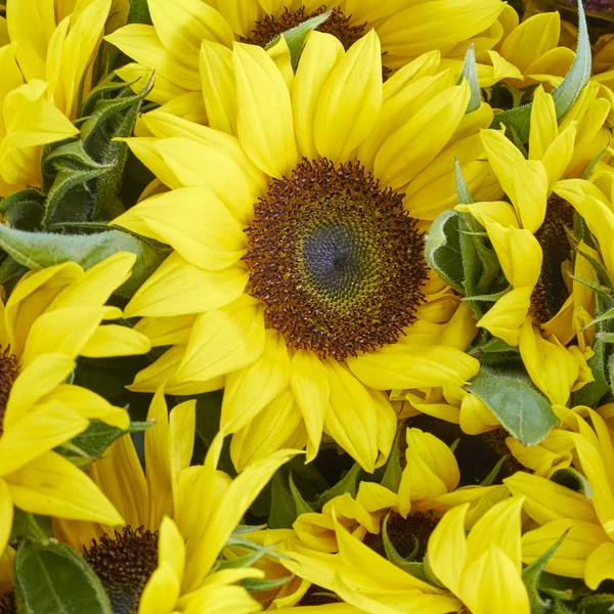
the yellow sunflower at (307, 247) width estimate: 0.135 meters
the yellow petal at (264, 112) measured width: 0.016 meters
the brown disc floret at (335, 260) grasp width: 0.057 meters
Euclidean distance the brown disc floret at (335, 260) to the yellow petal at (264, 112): 0.059 meters
